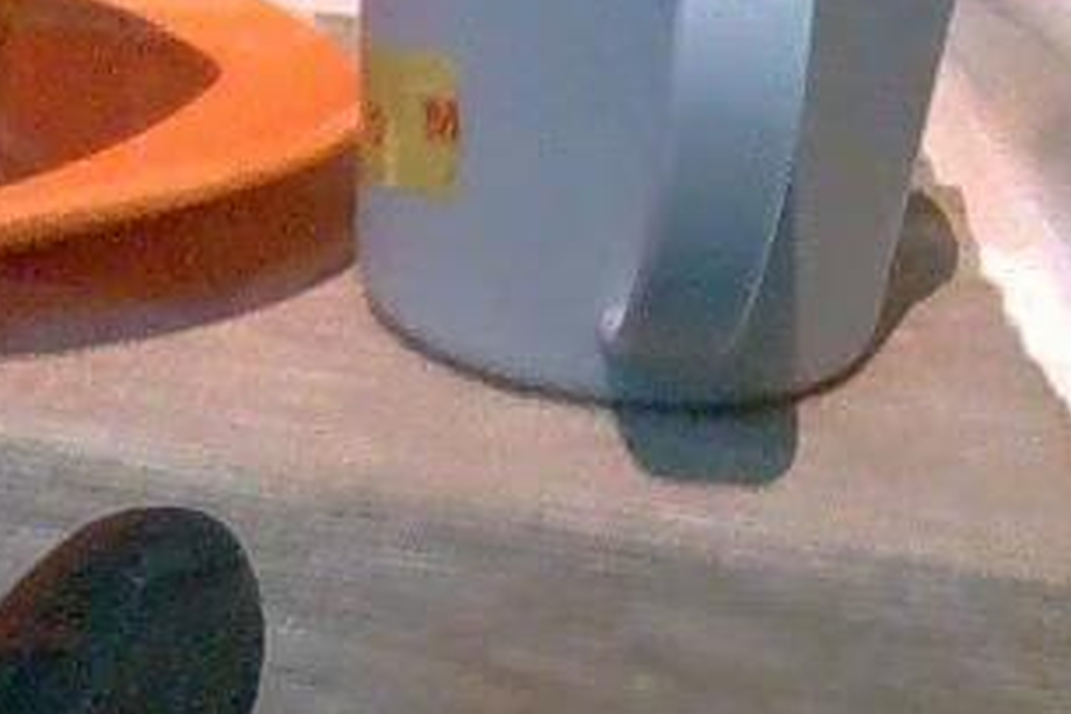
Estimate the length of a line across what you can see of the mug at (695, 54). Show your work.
True size: about 7.1 cm
Edge pixels: (364, 17), (931, 81)
Apparent size = sqrt((931 - 364)^2 + (81 - 17)^2) = 571 px
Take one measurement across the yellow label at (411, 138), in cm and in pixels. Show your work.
True size: about 1.7 cm
Edge pixels: (411, 50), (411, 190)
Apparent size = 190 - 50 = 140 px
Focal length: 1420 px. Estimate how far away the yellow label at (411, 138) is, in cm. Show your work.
Distance from the camera = focal length * true size / apparent size = 1420 * 1.7 / 140 = 17.2 cm
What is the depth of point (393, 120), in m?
0.176
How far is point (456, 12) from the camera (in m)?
0.161
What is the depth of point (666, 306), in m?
0.146
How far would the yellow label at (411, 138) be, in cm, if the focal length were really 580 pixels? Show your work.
Distance from the camera = focal length * true size / apparent size = 580 * 1.7 / 140 = 7.0 cm
